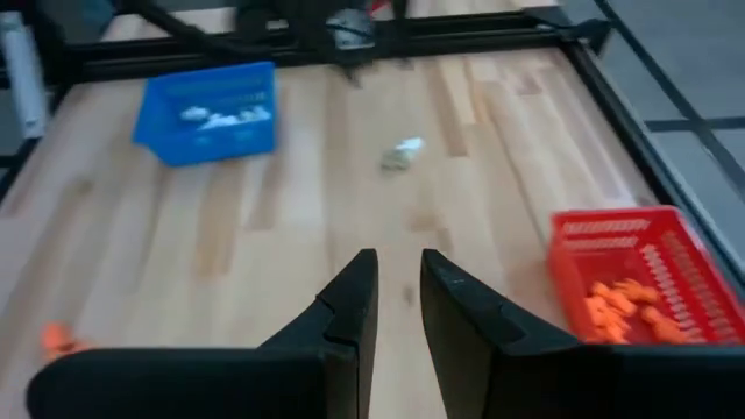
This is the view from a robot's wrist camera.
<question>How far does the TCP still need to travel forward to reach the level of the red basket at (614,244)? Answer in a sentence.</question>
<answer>Along the gripper's pointing direction, the red basket at (614,244) lies ahead of the fingertips by 226 millimeters.</answer>
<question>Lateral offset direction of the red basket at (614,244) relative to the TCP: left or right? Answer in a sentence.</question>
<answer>To grasp the red basket at (614,244), the jaws have to slide right.</answer>
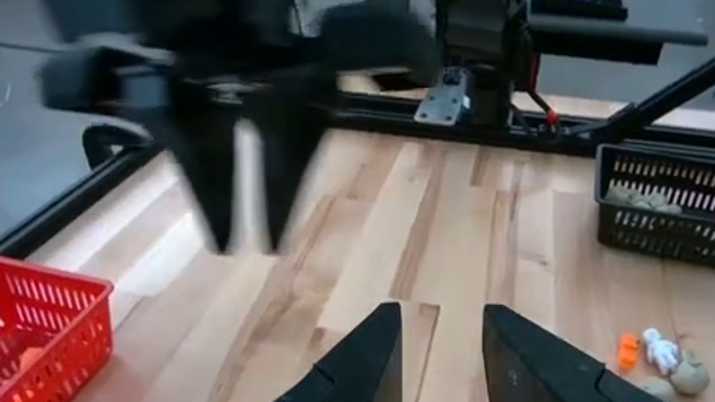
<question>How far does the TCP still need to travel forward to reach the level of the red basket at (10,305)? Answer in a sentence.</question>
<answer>Along the gripper's pointing direction, the red basket lies ahead of the fingertips by 223 millimeters.</answer>
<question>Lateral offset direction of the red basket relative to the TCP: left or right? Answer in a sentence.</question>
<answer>To grasp the red basket, the jaws have to slide left.</answer>
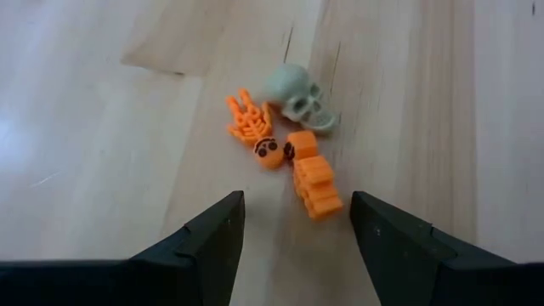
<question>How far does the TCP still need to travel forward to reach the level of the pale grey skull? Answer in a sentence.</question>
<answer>Along the gripper's pointing direction, the pale grey skull lies ahead of the fingertips by 11 millimeters.</answer>
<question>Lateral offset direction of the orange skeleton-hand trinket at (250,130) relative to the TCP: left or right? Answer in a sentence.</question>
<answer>To grasp the orange skeleton-hand trinket at (250,130), the jaws have to slide left.</answer>
